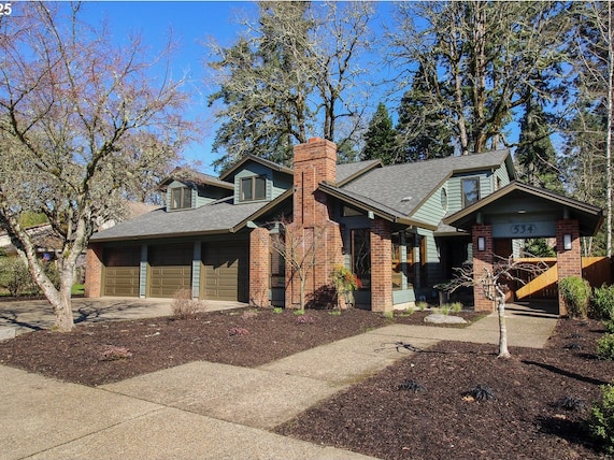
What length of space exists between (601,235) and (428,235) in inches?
682

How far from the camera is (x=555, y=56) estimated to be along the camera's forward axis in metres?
24.6

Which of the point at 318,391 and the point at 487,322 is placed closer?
the point at 318,391

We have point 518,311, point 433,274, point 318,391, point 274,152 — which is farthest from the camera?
point 274,152

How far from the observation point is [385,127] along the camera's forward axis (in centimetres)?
3190

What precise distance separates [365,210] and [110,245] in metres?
13.3

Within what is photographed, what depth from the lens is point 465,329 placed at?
9826 millimetres

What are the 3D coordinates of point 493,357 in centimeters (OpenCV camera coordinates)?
(277, 190, 662)

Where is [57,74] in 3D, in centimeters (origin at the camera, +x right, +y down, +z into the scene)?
(-485, -302, 861)

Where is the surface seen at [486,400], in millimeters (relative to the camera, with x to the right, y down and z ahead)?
(1896, 1800, 4695)

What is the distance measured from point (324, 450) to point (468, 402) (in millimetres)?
1883

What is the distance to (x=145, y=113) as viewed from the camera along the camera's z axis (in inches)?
360

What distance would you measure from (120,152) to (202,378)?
6891mm

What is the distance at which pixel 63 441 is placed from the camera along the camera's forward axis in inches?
150

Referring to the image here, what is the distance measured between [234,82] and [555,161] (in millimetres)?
23313

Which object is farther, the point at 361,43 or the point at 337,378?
the point at 361,43

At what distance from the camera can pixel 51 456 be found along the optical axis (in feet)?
11.6

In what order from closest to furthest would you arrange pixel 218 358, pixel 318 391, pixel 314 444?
pixel 314 444 → pixel 318 391 → pixel 218 358

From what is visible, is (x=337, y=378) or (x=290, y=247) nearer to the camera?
(x=337, y=378)

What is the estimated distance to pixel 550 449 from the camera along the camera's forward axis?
3.57 meters

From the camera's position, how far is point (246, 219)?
15000 millimetres

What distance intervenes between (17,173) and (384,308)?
39.0 ft

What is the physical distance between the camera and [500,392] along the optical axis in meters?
4.93
